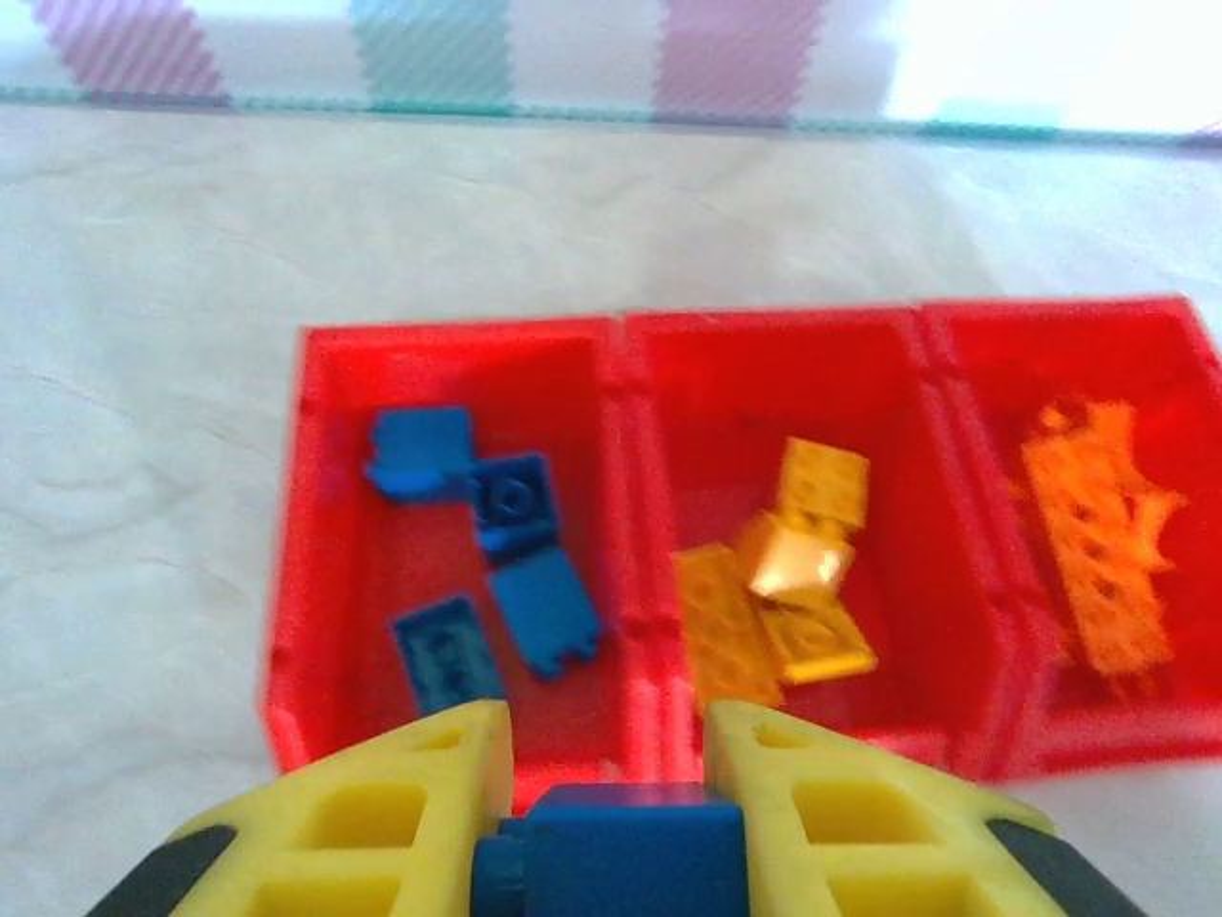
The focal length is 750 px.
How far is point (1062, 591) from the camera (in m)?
0.306
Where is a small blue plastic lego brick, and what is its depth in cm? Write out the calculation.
Pixel: (443, 648)
Edges: (407, 670), (487, 645)
Size in pixels = √((487 - 407)² + (670 - 645)²) = 84 px
Real size ≈ 3.2 cm
Depth = focal length · real size / size in pixels = 750 · 3.2 / 84 = 28.6 cm
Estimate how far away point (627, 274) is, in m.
0.401
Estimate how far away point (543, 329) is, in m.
0.288
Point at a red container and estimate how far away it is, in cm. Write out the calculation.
Pixel: (1138, 352)
Edges: (1067, 307), (1116, 762)
Size in pixels = √((1116 - 1067)² + (762 - 307)²) = 458 px
Real size ≈ 17.5 cm
Depth = focal length · real size / size in pixels = 750 · 17.5 / 458 = 28.7 cm
